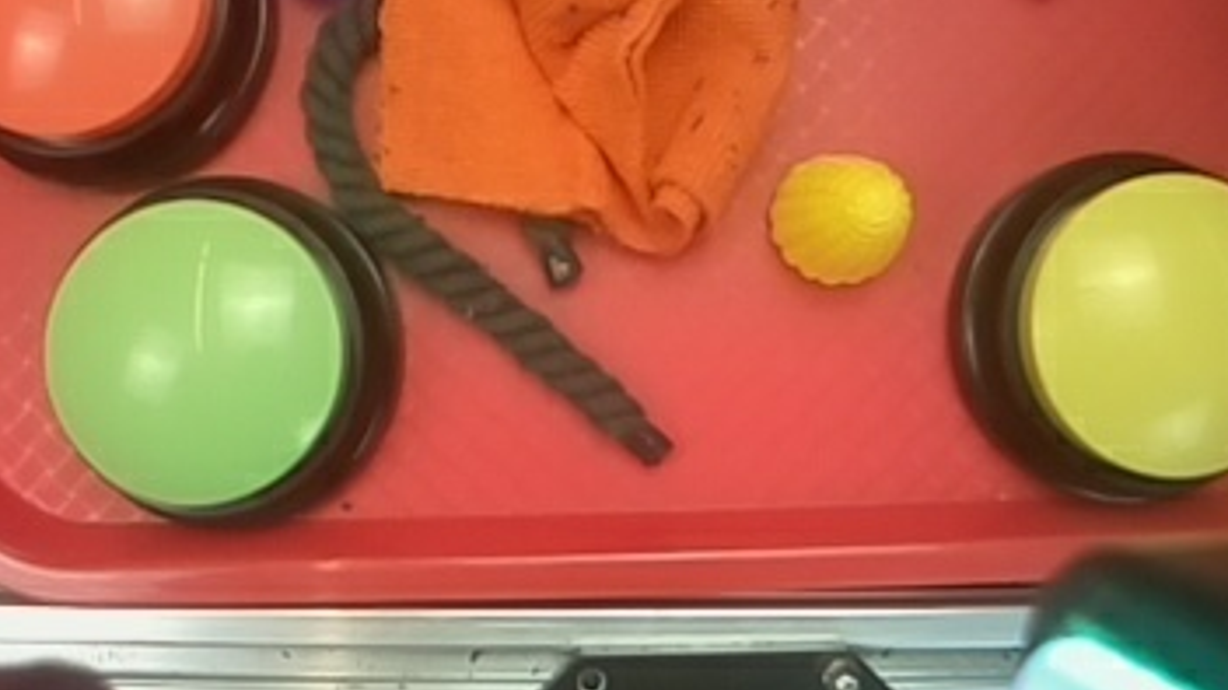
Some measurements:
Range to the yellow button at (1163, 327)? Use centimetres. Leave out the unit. 26.0
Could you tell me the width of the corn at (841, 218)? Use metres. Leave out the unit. 0.034
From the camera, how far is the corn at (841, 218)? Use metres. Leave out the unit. 0.274
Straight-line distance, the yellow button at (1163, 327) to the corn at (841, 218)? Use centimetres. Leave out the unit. 7.7
